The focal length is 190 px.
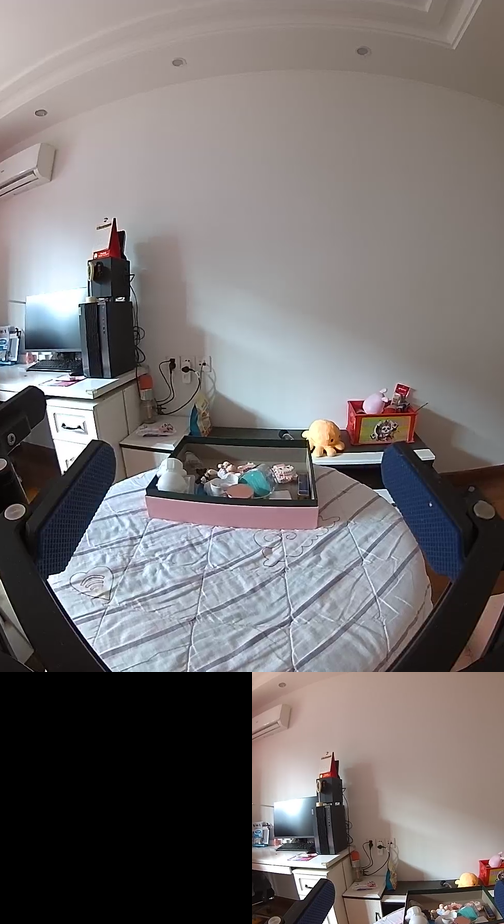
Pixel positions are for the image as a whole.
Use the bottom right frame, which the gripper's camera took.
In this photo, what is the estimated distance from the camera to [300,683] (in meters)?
1.854

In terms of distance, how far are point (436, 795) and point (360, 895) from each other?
98.5cm

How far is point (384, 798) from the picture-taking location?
1.618 m

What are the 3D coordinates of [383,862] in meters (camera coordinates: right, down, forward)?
(0.043, 0.544, 1.563)

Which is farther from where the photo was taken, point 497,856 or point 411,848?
point 411,848

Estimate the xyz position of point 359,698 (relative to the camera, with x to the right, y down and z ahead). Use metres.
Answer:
(-0.222, -0.998, 1.756)

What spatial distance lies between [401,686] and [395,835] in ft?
4.669

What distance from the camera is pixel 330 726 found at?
5.912 ft

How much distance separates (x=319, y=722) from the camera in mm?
1840

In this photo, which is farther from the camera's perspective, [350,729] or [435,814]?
[350,729]

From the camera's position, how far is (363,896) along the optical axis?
4.071 ft

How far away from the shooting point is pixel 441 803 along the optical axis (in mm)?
1507

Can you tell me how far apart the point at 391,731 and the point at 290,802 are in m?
1.106

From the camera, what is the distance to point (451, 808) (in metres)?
1.484

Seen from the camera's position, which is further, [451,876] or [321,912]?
[451,876]

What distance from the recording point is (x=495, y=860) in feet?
4.016

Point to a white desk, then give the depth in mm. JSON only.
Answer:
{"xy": [292, 865], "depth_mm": 1209}

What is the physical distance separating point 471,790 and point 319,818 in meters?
1.222
